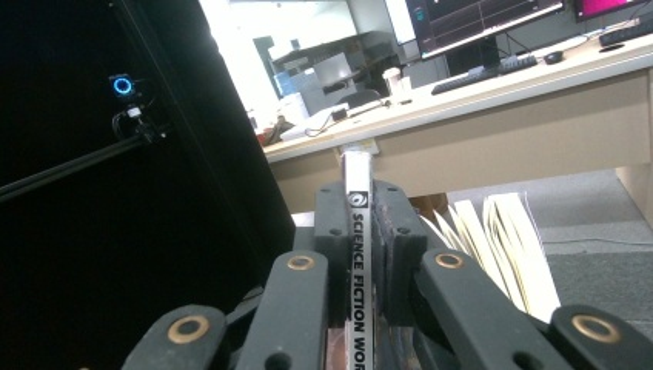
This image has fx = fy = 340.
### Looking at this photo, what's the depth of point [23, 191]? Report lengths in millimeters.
992 millimeters

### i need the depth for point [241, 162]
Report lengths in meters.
1.473 meters

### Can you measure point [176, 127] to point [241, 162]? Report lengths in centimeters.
30.0 centimeters

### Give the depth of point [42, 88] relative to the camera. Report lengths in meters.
1.083 meters

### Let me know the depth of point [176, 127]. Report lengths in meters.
1.393 meters

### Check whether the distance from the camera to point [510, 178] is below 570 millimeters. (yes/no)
no

